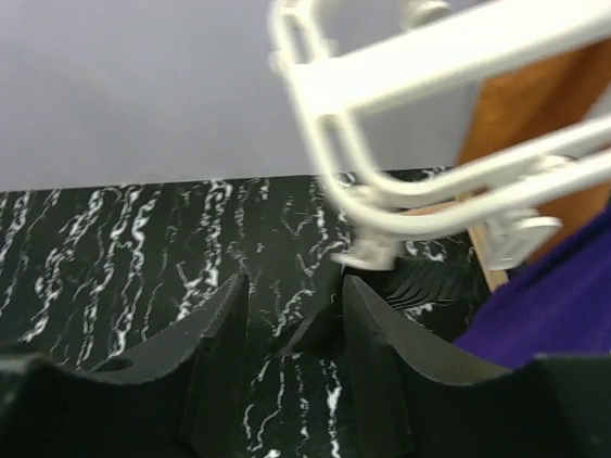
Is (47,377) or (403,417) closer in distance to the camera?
(47,377)

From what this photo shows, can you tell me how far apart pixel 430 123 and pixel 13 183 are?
0.755 meters

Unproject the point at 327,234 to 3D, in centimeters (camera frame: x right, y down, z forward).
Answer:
(3.3, 0.9, 64.5)

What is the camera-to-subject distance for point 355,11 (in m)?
0.436

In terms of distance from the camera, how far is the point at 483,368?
7.1 centimetres

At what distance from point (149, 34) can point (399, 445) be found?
51.0 centimetres

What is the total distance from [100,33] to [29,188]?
18.32 inches

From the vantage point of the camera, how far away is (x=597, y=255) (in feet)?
0.727

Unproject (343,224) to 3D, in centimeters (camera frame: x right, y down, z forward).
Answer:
(5.7, -0.8, 64.8)

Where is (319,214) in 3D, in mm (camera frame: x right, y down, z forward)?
(22, -23, 664)

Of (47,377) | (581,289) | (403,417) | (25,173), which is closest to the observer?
(47,377)

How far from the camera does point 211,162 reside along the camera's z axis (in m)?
0.688

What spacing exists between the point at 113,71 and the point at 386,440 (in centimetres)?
55.9

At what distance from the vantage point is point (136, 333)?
0.626 m

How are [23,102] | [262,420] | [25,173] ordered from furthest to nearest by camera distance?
[25,173], [23,102], [262,420]

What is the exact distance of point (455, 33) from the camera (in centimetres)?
16.4

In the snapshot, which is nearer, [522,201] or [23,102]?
[522,201]

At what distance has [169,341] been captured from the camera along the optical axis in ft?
0.291

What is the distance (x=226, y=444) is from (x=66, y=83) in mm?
573

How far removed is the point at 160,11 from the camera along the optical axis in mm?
443

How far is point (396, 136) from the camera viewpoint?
60.5cm

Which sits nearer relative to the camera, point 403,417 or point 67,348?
point 403,417

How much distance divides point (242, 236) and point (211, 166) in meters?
0.130
